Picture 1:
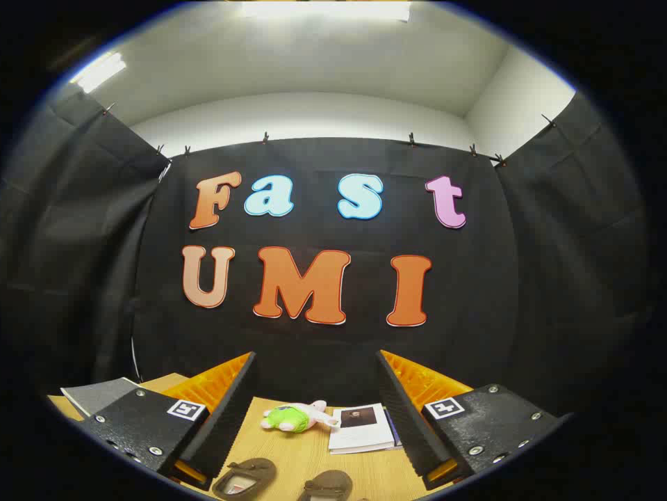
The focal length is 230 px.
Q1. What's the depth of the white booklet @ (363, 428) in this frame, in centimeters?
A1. Approximately 42.8 cm.

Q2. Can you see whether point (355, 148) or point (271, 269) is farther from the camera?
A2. Point (355, 148).

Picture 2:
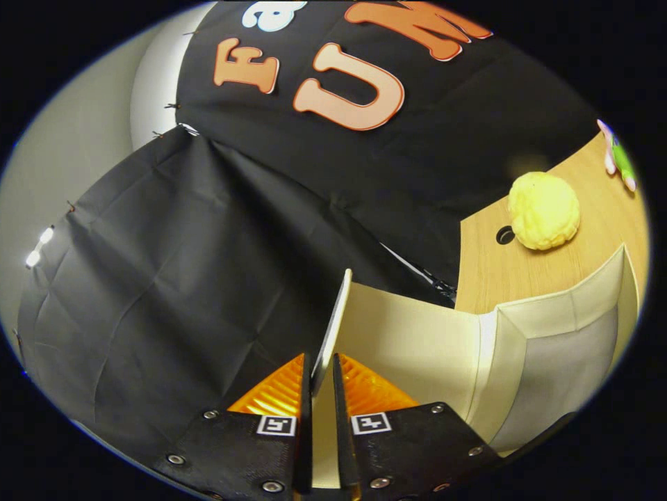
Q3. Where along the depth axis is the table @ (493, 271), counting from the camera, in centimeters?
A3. Approximately 41.2 cm.

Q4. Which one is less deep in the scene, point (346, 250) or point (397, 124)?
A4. Point (397, 124).

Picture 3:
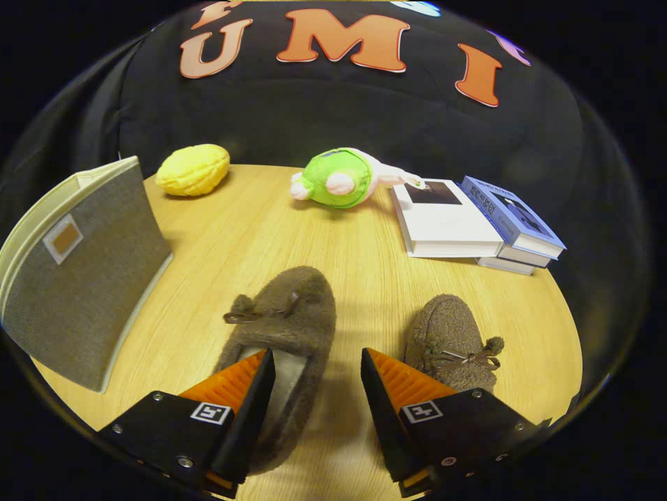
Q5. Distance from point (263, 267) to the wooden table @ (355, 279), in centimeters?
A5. Approximately 12.1 cm.

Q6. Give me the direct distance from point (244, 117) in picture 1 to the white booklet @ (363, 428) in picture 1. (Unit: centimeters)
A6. Approximately 205.5 cm.

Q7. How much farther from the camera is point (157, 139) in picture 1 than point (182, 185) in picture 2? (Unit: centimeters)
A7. 52.0 cm.

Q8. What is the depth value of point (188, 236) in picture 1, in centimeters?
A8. Approximately 93.8 cm.

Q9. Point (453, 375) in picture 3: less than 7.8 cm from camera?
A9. Nope.

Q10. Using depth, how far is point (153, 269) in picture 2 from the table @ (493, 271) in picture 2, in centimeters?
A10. Approximately 97.6 cm.

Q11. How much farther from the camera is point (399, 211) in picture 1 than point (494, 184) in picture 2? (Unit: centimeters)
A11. 39.8 cm.

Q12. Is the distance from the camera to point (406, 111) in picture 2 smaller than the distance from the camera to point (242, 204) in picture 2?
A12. Yep.

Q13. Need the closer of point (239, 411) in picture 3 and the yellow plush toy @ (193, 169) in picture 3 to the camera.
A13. Point (239, 411) in picture 3.

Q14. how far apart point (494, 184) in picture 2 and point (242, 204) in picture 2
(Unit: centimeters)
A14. Approximately 81.5 cm.

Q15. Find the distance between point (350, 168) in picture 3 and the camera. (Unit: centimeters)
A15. Approximately 32.6 cm.

